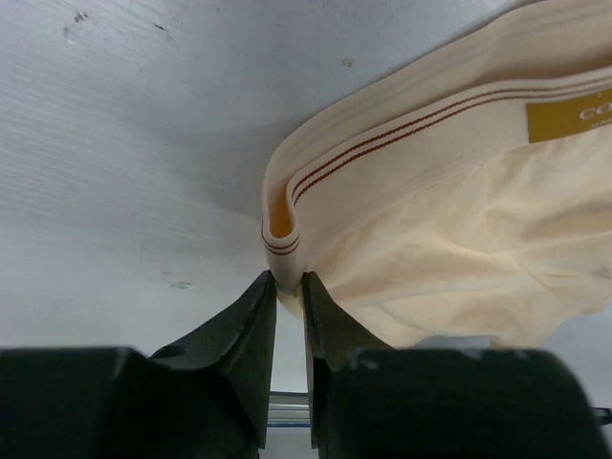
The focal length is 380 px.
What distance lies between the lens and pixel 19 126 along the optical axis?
113 mm

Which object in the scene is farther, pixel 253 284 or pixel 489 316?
pixel 489 316

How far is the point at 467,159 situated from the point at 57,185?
15.1 cm

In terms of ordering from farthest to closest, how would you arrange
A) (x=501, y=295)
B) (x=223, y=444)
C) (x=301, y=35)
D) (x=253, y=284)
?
(x=501, y=295) → (x=253, y=284) → (x=301, y=35) → (x=223, y=444)

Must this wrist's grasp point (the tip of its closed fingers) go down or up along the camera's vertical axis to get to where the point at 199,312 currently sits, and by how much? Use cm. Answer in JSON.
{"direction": "down", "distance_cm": 2.7}

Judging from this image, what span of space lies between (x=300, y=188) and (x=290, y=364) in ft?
0.615

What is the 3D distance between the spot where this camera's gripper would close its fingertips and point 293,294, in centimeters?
2.0

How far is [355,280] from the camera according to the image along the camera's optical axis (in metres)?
0.186

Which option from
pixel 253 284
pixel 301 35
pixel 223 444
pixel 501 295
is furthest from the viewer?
pixel 501 295

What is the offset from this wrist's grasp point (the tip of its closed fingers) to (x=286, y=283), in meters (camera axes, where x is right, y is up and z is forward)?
(-0.002, -0.004, 0.009)

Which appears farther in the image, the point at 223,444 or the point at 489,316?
the point at 489,316

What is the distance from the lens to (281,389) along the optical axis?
331 mm

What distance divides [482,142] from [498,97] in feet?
0.056

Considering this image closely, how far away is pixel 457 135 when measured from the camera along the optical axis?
136 millimetres

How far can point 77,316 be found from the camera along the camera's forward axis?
0.646 ft

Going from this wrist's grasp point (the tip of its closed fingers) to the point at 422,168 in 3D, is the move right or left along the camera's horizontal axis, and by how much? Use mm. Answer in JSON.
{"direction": "right", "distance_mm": 51}

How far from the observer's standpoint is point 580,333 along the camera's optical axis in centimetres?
32.1

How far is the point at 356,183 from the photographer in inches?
5.74

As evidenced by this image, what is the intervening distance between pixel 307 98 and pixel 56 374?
106mm

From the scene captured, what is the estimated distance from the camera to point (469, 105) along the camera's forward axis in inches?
5.07

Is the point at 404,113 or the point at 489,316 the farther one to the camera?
the point at 489,316

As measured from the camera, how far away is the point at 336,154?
13.5 cm

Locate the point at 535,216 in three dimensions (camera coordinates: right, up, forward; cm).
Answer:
(11.3, 0.8, 18.1)

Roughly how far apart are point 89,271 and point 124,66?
0.339ft

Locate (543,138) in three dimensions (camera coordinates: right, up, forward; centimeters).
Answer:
(8.9, 3.6, 13.8)

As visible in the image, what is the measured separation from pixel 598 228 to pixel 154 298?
0.231 meters

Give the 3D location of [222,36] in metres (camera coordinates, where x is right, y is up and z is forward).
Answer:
(-0.022, 0.054, 0.102)
